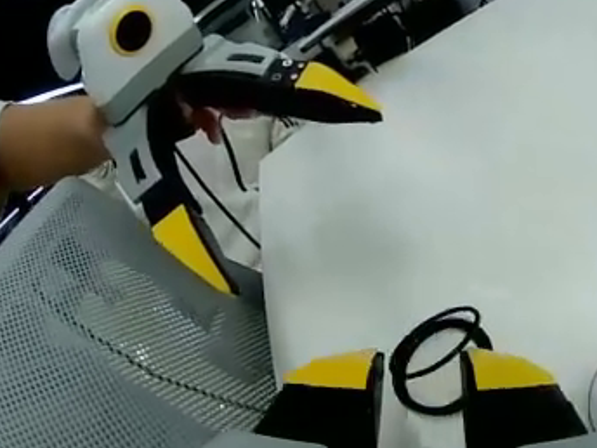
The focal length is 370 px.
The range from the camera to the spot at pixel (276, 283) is 285 mm.
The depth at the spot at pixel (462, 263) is 173 mm.
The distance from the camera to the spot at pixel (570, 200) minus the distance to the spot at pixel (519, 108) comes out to -81 mm.
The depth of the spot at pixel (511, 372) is 80 mm.
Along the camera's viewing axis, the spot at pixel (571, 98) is 193 mm out.
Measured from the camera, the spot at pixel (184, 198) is 179 mm away.
